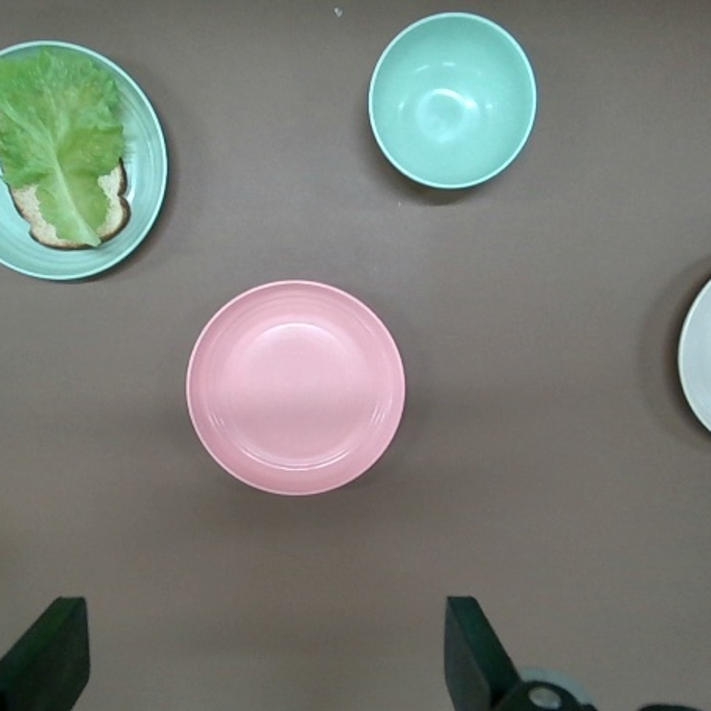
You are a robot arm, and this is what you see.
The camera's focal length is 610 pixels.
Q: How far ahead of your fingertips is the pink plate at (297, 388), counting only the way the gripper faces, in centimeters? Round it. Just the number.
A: 41
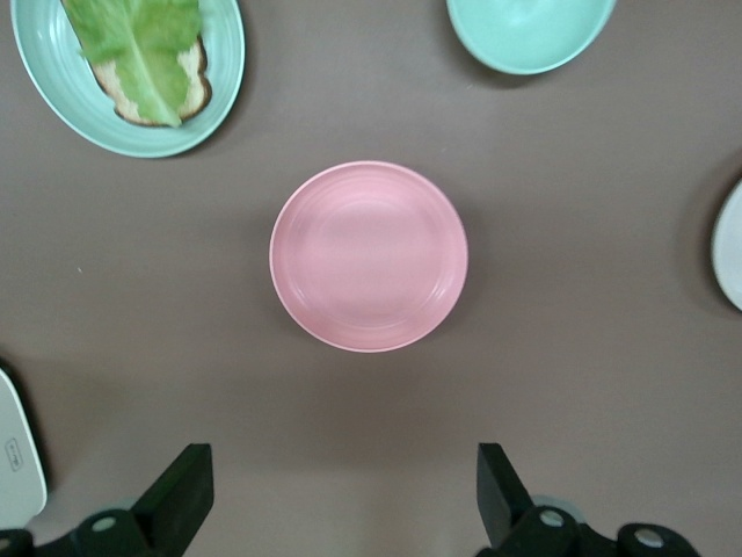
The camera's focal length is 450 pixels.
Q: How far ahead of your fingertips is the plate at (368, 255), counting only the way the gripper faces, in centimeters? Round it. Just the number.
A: 32
